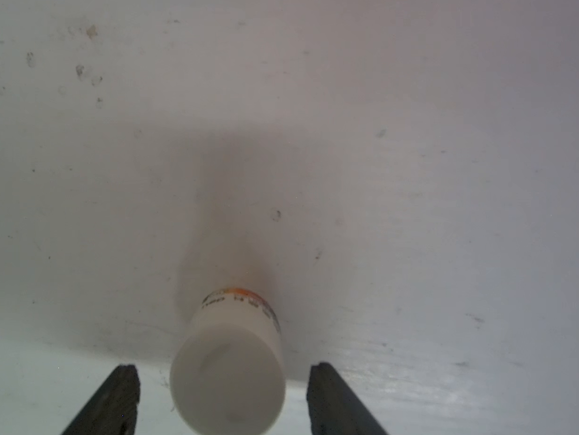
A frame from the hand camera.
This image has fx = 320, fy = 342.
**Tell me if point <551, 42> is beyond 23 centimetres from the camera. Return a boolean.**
False

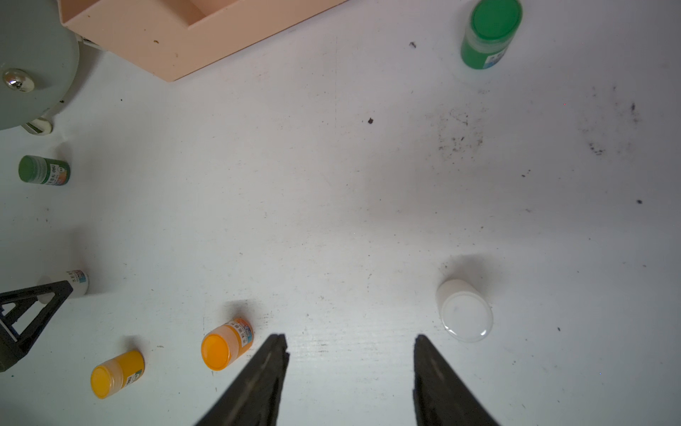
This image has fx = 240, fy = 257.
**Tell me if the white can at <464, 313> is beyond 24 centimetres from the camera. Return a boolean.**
False

